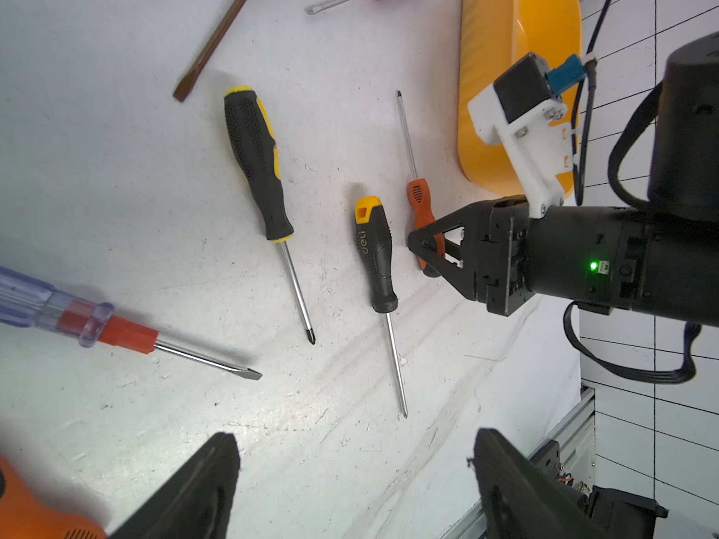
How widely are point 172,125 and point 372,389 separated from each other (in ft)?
0.739

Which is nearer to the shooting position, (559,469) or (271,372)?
(271,372)

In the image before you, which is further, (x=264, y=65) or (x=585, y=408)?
(x=585, y=408)

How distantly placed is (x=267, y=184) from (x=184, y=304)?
8.0 cm

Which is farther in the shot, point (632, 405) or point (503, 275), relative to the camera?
point (632, 405)

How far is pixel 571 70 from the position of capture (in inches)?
7.14

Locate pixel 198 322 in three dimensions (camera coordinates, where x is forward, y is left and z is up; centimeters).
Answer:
(17.1, 9.4, -2.9)

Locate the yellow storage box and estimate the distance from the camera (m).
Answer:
(490, 54), 0.290 m

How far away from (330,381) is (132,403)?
0.124 m

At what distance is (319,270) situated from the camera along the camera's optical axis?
0.222 metres

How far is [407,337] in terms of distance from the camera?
28.4cm

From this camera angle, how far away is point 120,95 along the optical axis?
14.6 cm

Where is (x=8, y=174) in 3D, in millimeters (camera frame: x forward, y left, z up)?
(122, 151, 38)

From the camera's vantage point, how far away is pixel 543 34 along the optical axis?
37.3 cm

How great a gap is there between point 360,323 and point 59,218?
0.192m

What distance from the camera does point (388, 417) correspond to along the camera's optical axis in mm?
270

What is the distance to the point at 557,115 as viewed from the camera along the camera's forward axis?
0.193 metres

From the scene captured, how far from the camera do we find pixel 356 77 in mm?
241
